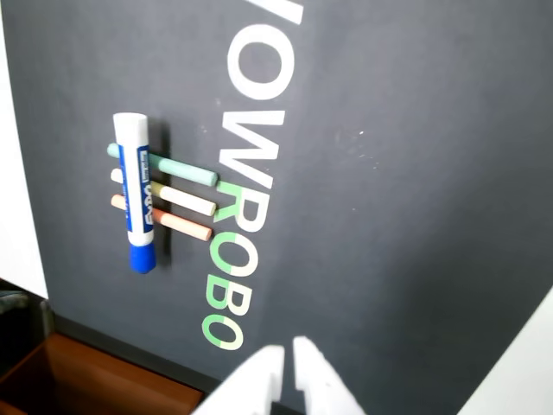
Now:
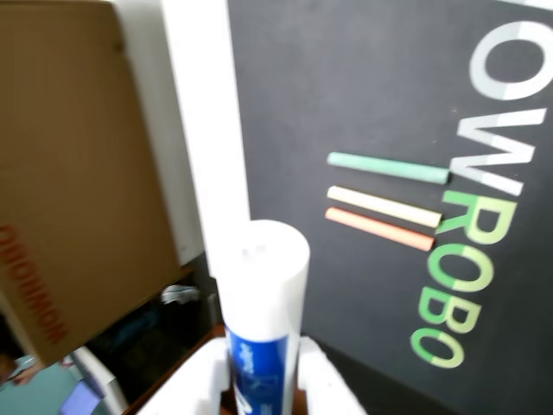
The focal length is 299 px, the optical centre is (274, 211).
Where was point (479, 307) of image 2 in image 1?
[250, 290]
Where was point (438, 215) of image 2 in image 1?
[213, 204]
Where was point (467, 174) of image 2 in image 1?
[233, 166]
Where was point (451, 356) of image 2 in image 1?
[234, 338]
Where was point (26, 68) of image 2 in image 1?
out of view
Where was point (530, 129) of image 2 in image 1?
[275, 128]
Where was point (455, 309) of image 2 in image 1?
[234, 293]
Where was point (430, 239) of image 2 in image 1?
[207, 229]
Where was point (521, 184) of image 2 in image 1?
[272, 178]
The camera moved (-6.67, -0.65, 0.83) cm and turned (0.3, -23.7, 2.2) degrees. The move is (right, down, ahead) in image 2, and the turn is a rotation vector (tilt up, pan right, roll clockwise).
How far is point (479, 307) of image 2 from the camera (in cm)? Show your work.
Same point in image 1: (250, 290)
Lens distortion: small
With the camera's turn undone = (250, 290) rotated by (-0.3, 23.7, -2.2) degrees = (381, 295)
Parallax in x = 381 - 479 = -98 px
Pixels from centre = 381 - 274 = 107 px
Depth = (focal length * move right - pixels from centre * move ahead) / parallax = (299 * (-6.67) - 107 * 0.83) / (-98) = (-1994.33 - 88.81) / (-98) = -2083.14 / (-98) = 21.3 cm
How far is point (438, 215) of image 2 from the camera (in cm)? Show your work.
Same point in image 1: (213, 204)
Lens distortion: small
With the camera's turn undone = (213, 204) rotated by (-0.3, 23.7, -2.2) degrees = (338, 206)
Parallax in x = 338 - 438 = -100 px
Pixels from centre = 338 - 274 = 64 px
Depth = (focal length * move right - pixels from centre * move ahead) / parallax = (299 * (-6.67) - 64 * 0.83) / (-100) = (-1994.33 - 53.12) / (-100) = -2047.45 / (-100) = 20.5 cm
